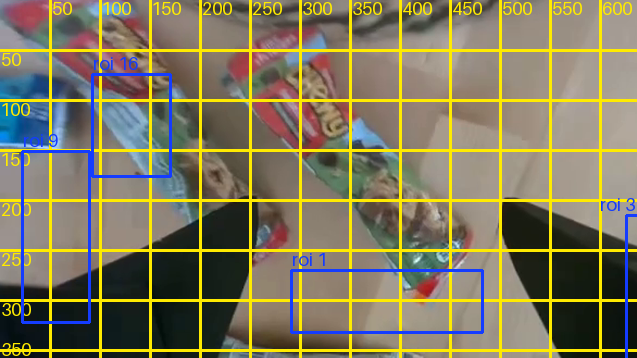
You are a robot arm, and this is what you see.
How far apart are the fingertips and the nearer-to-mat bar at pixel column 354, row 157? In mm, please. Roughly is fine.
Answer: About 31 mm
